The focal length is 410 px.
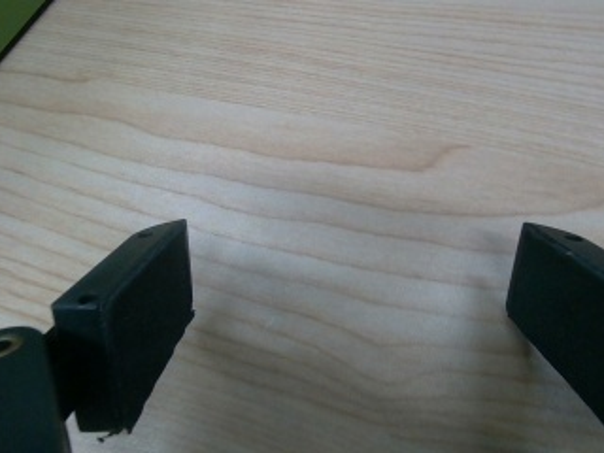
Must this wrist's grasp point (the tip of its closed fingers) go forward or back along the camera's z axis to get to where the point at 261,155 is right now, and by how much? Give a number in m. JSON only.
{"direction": "forward", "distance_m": 0.018}

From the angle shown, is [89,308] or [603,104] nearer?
[89,308]

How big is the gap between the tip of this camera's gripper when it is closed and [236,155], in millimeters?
47

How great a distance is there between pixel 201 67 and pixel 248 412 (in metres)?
0.12

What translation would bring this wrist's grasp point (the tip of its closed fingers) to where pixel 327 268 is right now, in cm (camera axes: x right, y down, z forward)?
(-0.4, 0.5, -0.2)

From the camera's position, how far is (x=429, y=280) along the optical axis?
0.351 ft

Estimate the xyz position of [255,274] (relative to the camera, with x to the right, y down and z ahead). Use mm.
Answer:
(-12, 13, 111)

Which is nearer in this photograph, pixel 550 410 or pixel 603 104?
pixel 550 410

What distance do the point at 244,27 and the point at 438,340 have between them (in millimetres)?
136

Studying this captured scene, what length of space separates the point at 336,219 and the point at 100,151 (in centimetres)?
8.2

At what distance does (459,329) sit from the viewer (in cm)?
10.0

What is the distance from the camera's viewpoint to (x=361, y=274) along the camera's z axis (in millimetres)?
109

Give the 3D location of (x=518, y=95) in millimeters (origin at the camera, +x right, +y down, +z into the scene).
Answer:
(72, -44, 135)

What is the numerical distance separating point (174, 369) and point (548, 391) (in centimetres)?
8.8

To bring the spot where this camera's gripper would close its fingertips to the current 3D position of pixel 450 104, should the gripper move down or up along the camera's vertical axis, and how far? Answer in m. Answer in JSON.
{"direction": "up", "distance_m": 0.047}

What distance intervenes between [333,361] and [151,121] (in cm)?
10.0

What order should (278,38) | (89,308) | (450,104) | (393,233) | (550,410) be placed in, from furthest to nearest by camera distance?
1. (278,38)
2. (450,104)
3. (393,233)
4. (550,410)
5. (89,308)

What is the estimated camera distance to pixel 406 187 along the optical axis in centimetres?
12.1

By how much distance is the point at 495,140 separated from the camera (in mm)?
127

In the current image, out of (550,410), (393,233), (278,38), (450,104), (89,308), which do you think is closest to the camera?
(89,308)

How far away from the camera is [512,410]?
9.1cm

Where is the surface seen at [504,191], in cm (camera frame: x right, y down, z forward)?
(5.9, -1.0, 11.8)

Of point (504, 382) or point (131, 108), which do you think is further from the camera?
point (131, 108)

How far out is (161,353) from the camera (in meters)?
0.08

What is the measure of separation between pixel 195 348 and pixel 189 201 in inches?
1.74

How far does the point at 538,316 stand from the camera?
0.08 meters

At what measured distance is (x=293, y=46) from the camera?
155 mm
